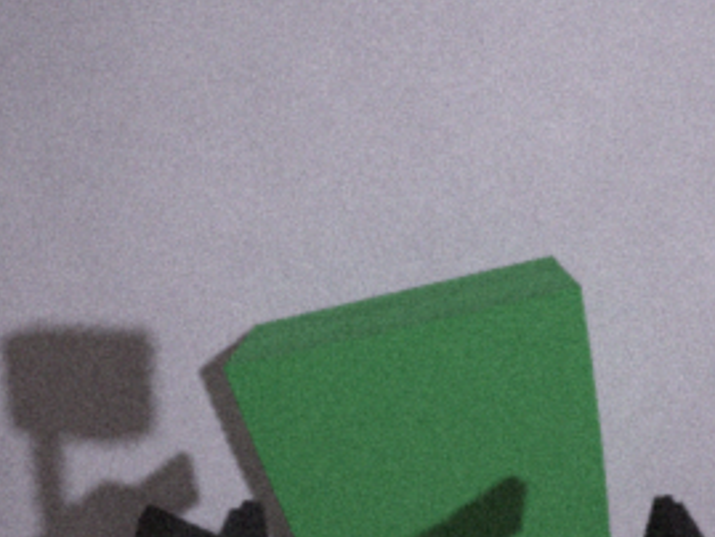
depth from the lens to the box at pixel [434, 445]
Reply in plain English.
The camera is separated from the box at pixel [434, 445] by 16.4 cm.
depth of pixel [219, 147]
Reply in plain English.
The camera is separated from pixel [219, 147] by 18.8 cm.
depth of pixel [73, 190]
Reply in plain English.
The camera is separated from pixel [73, 190] by 19.7 cm.
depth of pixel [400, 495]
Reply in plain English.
The camera is separated from pixel [400, 495] by 17.0 cm.
